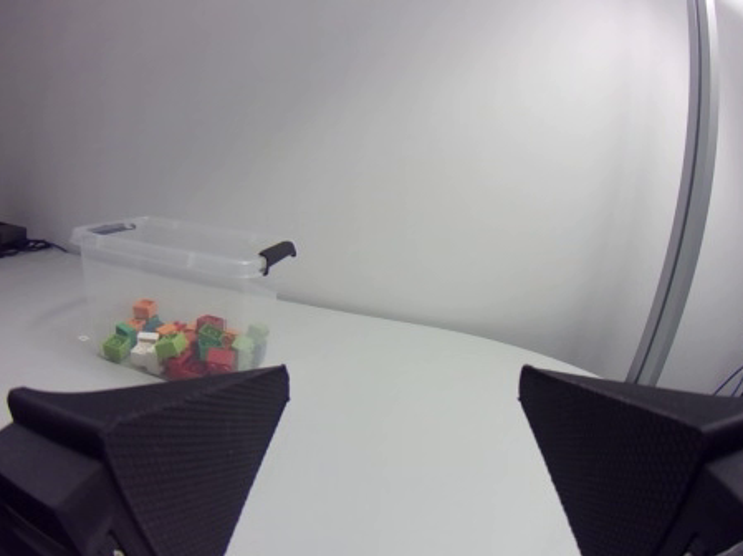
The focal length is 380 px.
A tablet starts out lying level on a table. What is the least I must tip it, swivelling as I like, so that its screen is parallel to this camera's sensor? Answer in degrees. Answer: 76
